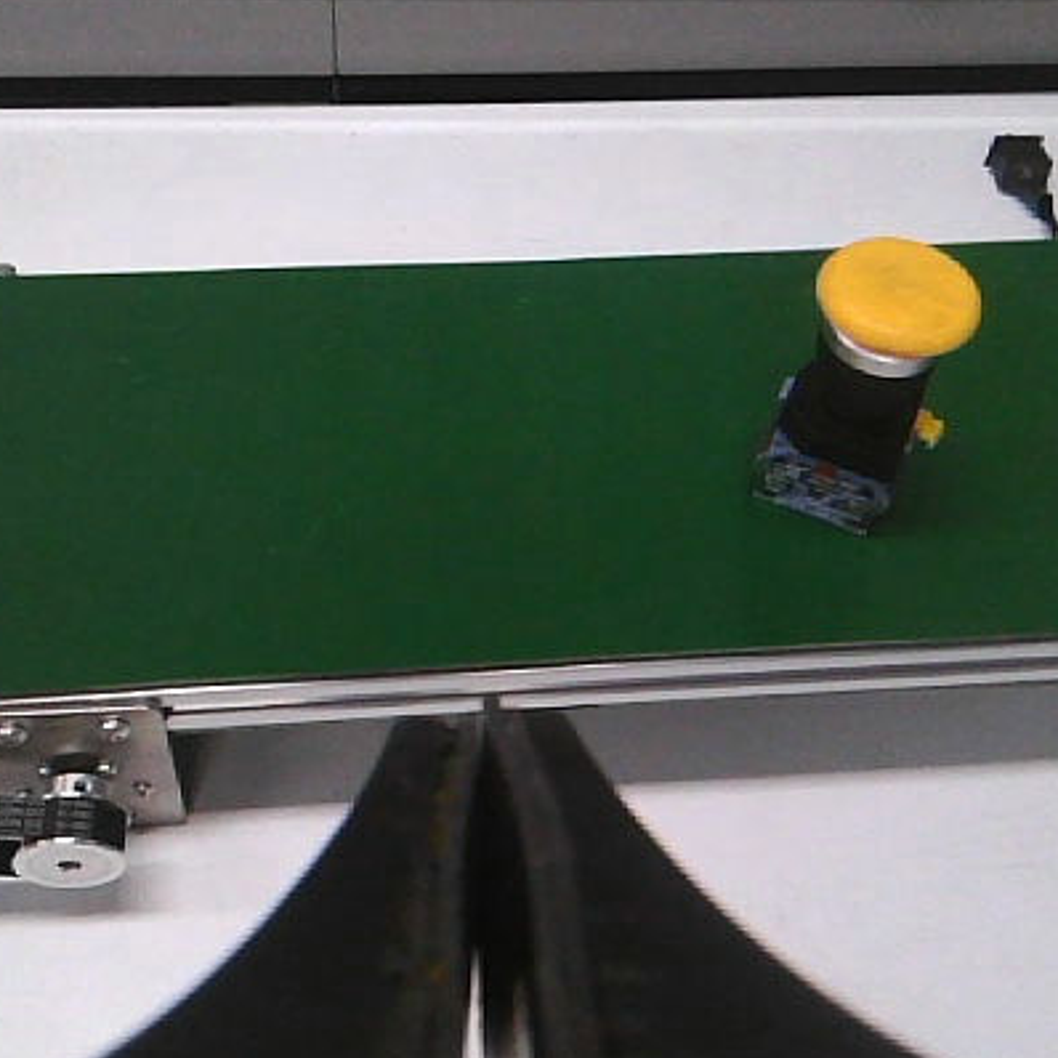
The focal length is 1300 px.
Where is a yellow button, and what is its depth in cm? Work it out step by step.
Pixel: (891, 293)
Endpoints: (820, 297), (979, 297)
Apparent span = 979 - 820 = 159 px
Real span ≈ 3.6 cm
Depth = focal length × real span / apparent span = 1300 × 3.6 / 159 = 29.4 cm
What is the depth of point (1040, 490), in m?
0.367
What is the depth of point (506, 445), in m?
0.372
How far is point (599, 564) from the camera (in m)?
0.348
